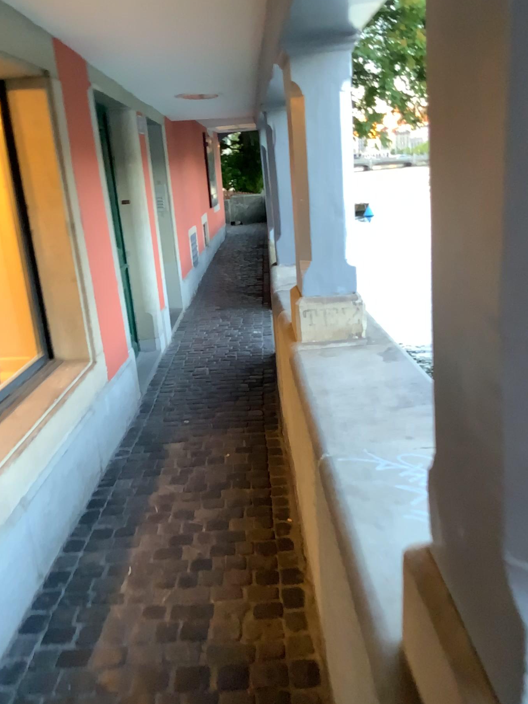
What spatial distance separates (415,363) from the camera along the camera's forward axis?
213 centimetres

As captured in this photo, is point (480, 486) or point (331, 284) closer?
point (480, 486)

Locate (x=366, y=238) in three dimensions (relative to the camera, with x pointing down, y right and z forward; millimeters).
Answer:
(-455, 410, 2472)

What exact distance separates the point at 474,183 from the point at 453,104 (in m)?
0.09

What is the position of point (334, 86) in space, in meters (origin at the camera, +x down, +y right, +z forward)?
(-0.96, 0.25, 2.22)

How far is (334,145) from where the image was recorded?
2.30 metres

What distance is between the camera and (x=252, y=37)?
3074 mm

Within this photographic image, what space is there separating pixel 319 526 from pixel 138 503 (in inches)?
50.2

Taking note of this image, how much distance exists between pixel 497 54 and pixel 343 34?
69.6 inches

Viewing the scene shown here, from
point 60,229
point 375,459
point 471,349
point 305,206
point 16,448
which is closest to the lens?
point 471,349

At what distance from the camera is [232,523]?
257cm

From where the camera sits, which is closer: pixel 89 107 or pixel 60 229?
pixel 60 229

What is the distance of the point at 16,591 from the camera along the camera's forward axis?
2.03 meters

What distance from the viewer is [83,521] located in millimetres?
2672

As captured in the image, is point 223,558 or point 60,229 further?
point 60,229

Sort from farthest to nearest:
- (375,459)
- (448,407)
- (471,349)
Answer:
1. (375,459)
2. (448,407)
3. (471,349)

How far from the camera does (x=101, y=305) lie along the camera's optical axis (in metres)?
3.34

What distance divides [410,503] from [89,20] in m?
2.45

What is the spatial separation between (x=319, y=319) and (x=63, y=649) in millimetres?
1463

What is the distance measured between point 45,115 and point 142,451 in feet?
5.71

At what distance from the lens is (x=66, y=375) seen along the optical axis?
294cm

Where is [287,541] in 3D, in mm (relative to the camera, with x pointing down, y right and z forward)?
(742, 93, 2424)

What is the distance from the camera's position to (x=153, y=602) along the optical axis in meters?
2.11
